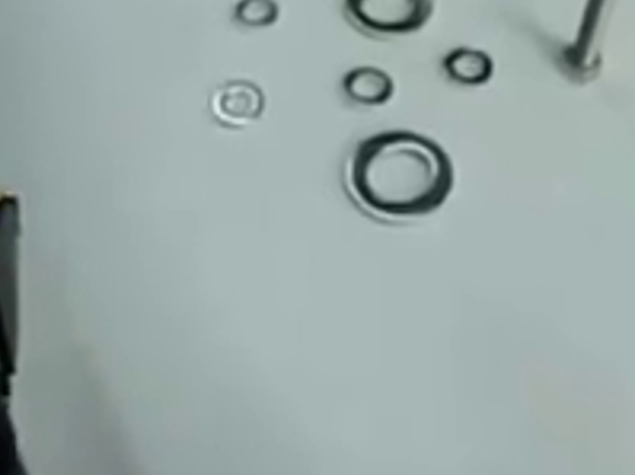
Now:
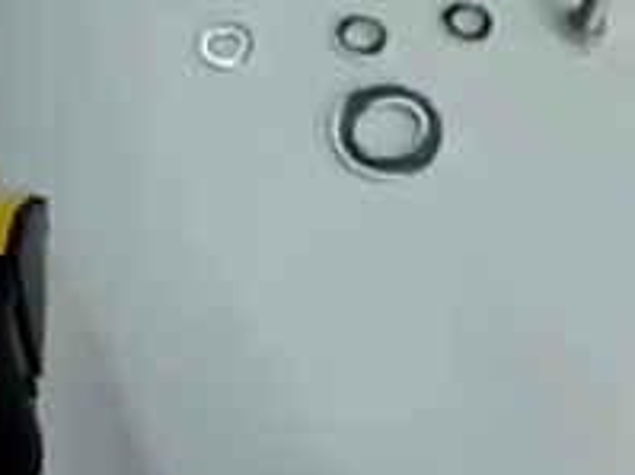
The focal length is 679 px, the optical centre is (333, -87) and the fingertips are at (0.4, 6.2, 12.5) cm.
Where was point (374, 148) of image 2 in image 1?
[387, 192]
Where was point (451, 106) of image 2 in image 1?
[458, 148]
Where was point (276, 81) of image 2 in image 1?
[287, 135]
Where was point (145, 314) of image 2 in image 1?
[165, 362]
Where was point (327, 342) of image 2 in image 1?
[349, 381]
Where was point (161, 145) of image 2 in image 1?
[178, 201]
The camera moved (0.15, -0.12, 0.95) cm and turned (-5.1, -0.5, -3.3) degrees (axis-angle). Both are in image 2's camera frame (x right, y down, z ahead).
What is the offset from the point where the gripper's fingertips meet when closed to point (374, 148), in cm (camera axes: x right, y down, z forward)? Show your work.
In image 1: (387, 192)
Lens distortion: too large to triangulate
Estimated depth ≈ 20.4 cm
Right of the camera ≈ 1.3 cm
Down from the camera ≈ 7.4 cm
Offset = (right, down, depth) - fingertips = (1.3, 7.4, 20.4) - (0.4, 6.2, 12.5) = (0.9, 1.2, 7.9) cm
Between the fingers? no
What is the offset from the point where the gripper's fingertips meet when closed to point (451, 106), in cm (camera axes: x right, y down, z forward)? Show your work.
In image 1: (458, 148)
Lens distortion: too large to triangulate
Estimated depth ≈ 21.6 cm
Right of the camera ≈ 3.9 cm
Down from the camera ≈ 6.4 cm
Offset = (right, down, depth) - fingertips = (3.9, 6.4, 21.6) - (0.4, 6.2, 12.5) = (3.5, 0.2, 9.1) cm
Between the fingers? no
